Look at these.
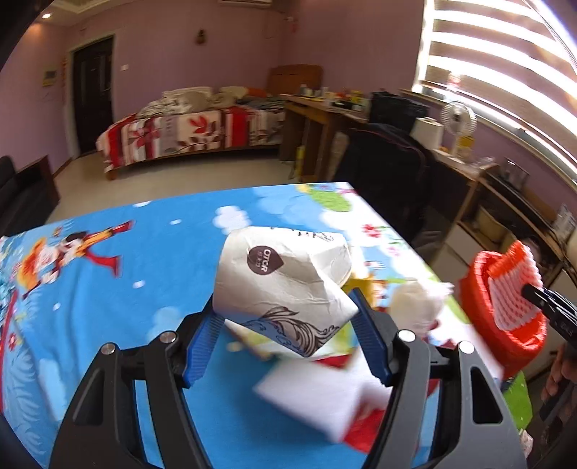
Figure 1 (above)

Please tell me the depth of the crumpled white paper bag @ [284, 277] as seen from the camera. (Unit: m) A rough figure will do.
0.1 m
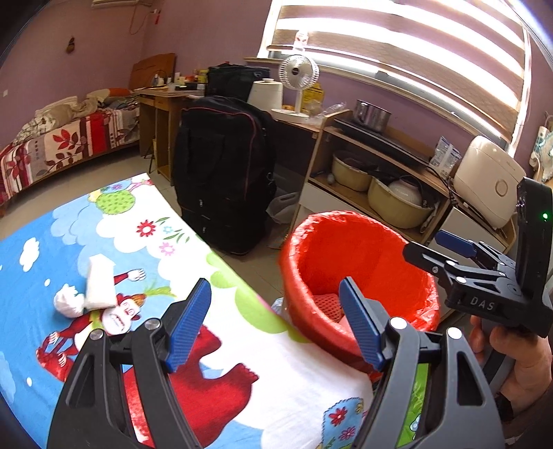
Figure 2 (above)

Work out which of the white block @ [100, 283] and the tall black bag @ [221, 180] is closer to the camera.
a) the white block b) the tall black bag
a
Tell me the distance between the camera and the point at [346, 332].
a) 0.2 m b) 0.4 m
a
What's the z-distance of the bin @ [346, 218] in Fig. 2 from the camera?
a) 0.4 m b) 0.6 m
a
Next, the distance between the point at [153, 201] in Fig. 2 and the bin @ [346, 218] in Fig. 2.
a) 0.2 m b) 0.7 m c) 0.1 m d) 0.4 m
d
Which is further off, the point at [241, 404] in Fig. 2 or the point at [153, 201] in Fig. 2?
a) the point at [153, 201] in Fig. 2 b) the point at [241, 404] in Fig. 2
a
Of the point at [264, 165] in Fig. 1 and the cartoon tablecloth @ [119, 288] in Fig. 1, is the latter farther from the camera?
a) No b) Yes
a
